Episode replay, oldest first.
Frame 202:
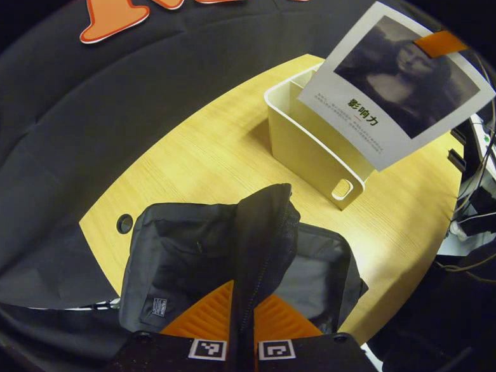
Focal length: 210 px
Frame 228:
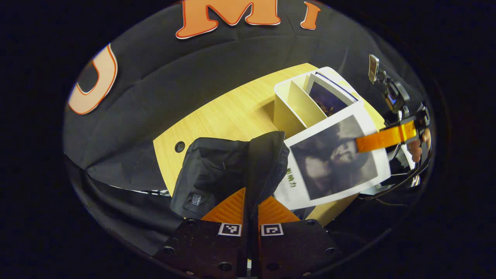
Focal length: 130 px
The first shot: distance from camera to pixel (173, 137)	53 centimeters.
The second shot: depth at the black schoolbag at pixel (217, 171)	35 centimeters.
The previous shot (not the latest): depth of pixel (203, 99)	53 centimeters.
